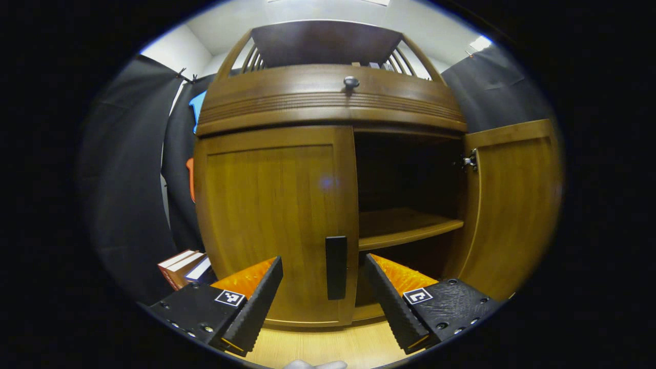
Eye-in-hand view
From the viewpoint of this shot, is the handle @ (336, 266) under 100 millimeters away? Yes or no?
No
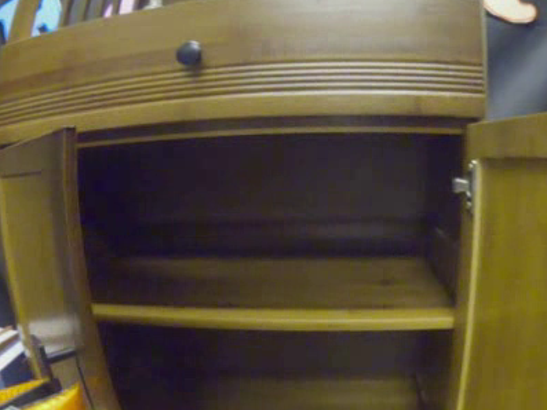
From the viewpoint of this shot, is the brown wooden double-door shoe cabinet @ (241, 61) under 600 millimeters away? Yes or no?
Yes
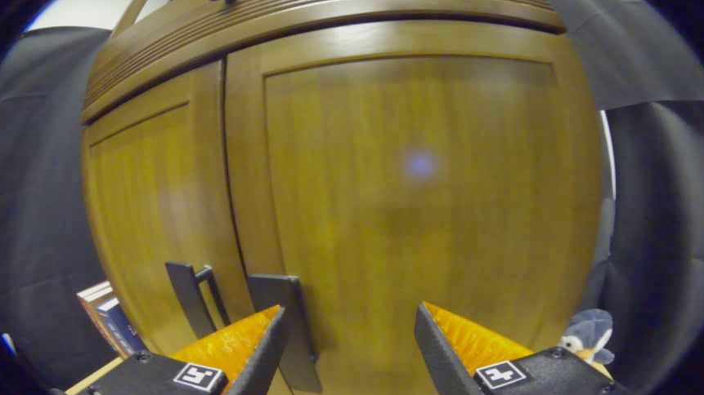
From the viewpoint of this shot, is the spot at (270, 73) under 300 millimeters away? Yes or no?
Yes
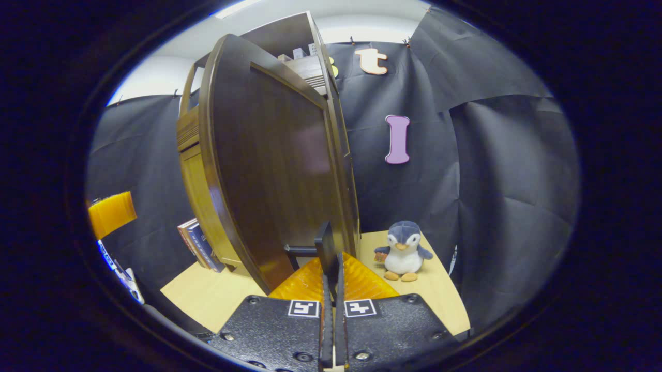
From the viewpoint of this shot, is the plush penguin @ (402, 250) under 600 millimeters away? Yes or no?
Yes
